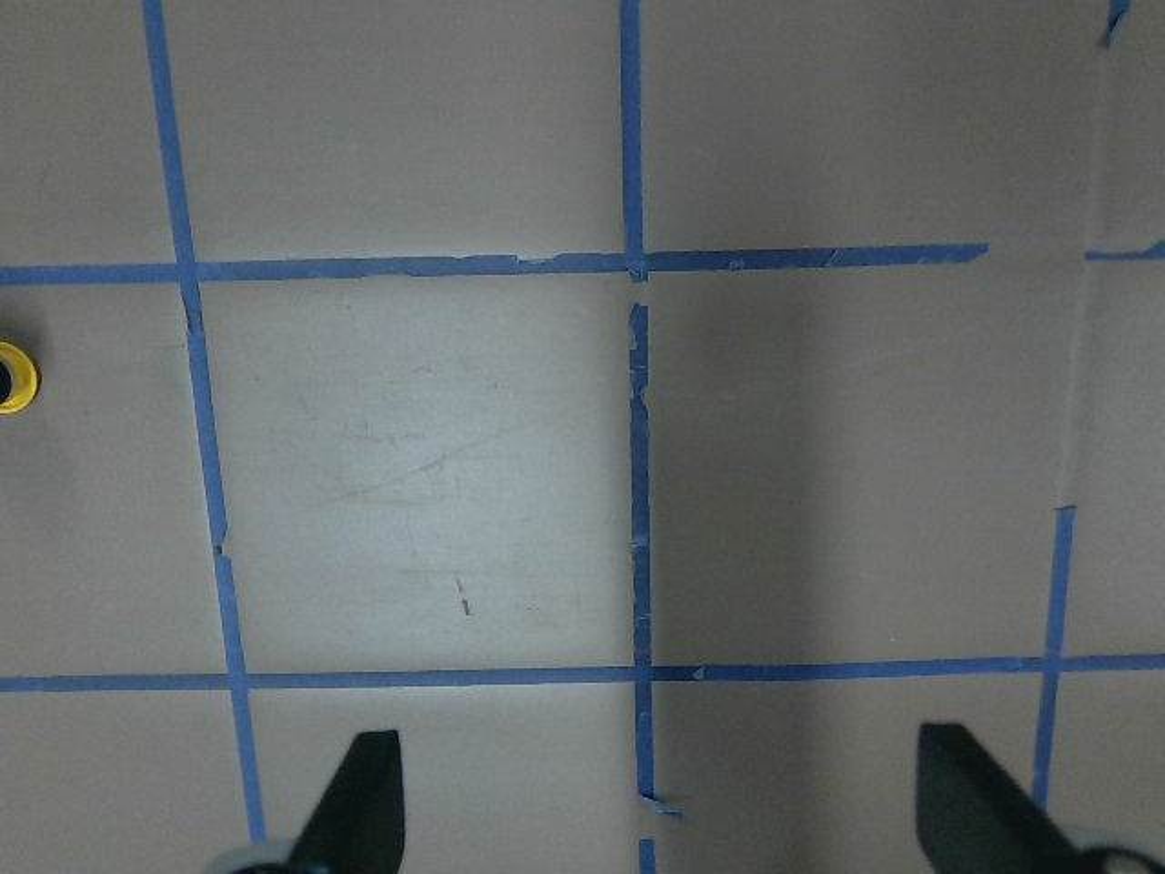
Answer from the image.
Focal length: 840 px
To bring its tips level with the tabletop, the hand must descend 31.6 cm.
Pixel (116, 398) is 0.0 cm above the tabletop.
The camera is 46.0 cm above the tabletop.
